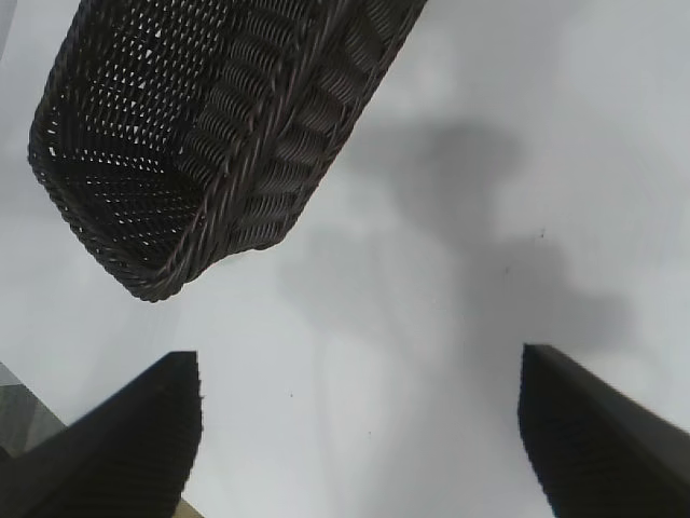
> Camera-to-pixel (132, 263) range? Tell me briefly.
Approximately 30.4 centimeters.
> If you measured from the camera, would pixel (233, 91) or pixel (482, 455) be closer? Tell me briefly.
Looks like pixel (482, 455).
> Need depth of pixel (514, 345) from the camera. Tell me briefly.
26.9 centimeters.
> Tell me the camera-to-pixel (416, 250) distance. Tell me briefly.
The camera is 30.2 centimeters from pixel (416, 250).
